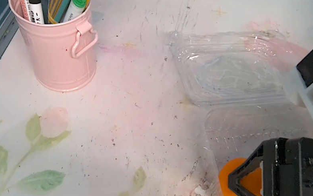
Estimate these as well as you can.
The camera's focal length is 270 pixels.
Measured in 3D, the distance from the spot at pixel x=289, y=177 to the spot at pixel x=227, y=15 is 38.3 centimeters.
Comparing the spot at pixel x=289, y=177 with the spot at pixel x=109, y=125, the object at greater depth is the spot at pixel x=109, y=125.
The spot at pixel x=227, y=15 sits 53.0 centimeters from the camera.
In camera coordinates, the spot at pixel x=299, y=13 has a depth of 56.4 centimeters.
